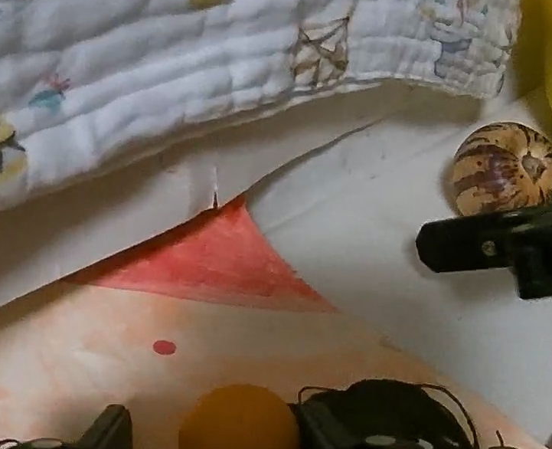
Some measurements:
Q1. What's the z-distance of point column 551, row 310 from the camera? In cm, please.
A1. 21 cm, roughly.

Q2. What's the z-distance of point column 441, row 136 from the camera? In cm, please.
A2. 31 cm, roughly.

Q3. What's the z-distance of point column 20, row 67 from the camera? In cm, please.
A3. 12 cm, roughly.

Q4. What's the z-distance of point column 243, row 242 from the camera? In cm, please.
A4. 22 cm, roughly.

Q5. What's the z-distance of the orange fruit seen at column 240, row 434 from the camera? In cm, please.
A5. 13 cm, roughly.

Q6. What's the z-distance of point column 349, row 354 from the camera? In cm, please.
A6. 19 cm, roughly.

